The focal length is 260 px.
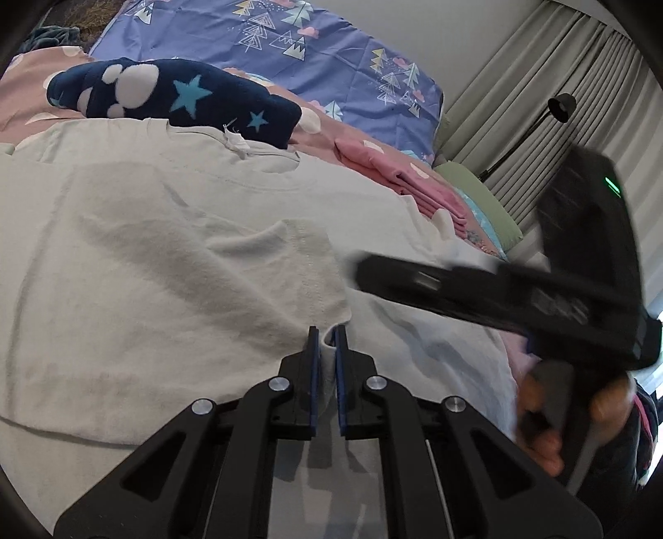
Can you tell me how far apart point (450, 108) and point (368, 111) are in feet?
2.70

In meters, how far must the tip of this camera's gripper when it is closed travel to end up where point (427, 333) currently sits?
0.07

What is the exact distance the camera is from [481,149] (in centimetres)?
112.0

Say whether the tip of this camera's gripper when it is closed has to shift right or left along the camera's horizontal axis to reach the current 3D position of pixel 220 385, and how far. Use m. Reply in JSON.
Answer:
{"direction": "left", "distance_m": 0.044}

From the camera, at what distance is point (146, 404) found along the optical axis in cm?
6.6

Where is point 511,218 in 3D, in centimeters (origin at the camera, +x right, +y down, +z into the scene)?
(79.2, -21.9, 88.4)

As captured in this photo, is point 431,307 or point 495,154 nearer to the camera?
point 431,307

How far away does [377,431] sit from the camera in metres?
0.07

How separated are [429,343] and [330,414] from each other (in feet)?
0.28

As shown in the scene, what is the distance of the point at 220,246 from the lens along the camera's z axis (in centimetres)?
12.7

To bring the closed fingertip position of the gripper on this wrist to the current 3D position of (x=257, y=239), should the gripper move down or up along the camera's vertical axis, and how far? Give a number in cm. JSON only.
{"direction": "up", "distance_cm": 5.2}

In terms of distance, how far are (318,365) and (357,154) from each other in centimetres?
41.5

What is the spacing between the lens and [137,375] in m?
0.07

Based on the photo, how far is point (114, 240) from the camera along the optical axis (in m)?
0.09

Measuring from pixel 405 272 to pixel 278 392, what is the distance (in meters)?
0.07

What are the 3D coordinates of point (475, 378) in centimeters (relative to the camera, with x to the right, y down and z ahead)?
(11.3, 8.4, 15.8)

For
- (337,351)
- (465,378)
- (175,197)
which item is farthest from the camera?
(465,378)

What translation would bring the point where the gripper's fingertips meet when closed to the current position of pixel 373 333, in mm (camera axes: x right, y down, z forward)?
(27, 3, 15)

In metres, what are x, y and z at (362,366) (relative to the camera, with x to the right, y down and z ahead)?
(0.013, 0.037, 0.092)

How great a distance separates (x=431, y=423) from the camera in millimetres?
62

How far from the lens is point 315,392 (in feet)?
0.26

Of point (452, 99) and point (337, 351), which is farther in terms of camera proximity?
point (452, 99)

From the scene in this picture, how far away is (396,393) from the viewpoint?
72 millimetres

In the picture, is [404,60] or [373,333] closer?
[373,333]

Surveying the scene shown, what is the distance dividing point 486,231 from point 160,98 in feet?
3.21

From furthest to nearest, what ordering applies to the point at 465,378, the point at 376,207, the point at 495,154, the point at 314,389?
the point at 495,154 > the point at 376,207 > the point at 465,378 > the point at 314,389

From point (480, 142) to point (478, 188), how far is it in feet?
1.23
